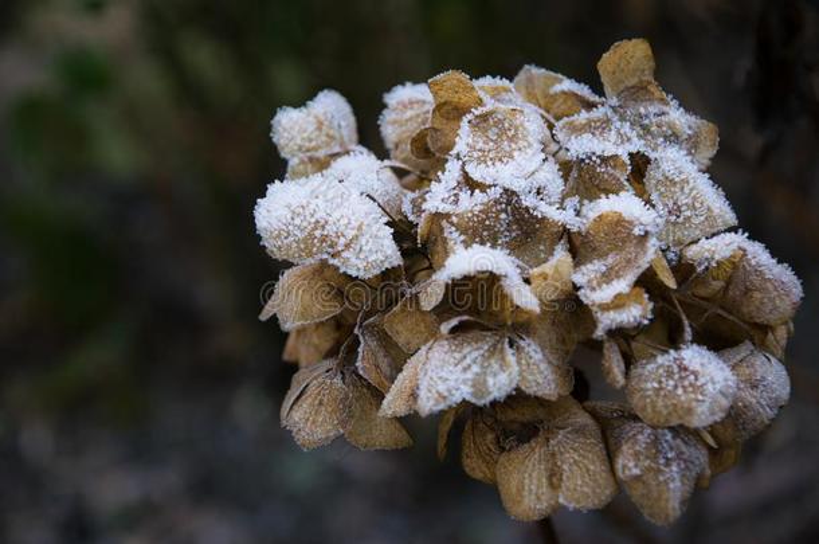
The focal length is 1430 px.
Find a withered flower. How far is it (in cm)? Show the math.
Location: (525, 285)
Edges: (267, 192), (787, 378)
Span in the image = sqrt((787 - 267)^2 + (378 - 192)^2) = 552 px
Physical span ≈ 11.5 cm
Depth = focal length * physical span / span in the image = 1430 * 11.5 / 552 = 29.8 cm
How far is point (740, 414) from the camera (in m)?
0.293
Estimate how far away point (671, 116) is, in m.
0.310
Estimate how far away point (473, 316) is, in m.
0.294
